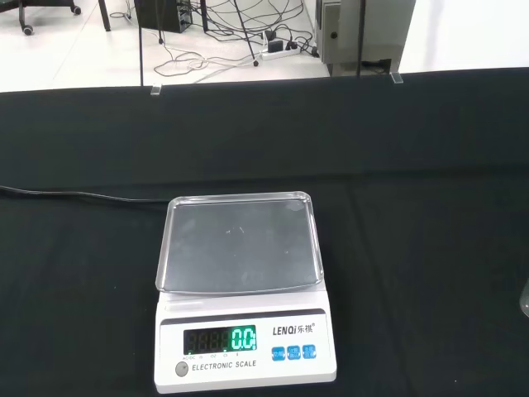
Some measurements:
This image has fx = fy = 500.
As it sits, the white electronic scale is 7.0 centimeters tall.
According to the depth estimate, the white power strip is 295.7 centimeters from the camera.
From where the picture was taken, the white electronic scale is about 55.1 centimeters away.
